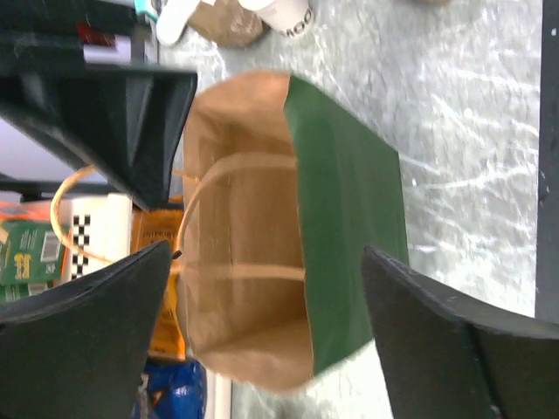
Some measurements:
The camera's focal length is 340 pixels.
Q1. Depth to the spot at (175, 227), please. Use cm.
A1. 59.6 centimetres

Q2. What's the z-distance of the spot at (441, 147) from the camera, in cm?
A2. 43.9 centimetres

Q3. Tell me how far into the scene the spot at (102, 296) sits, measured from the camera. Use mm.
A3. 94 millimetres

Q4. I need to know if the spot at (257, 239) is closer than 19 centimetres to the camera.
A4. No

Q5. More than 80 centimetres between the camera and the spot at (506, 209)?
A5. No

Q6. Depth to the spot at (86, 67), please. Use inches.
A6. 5.0 inches

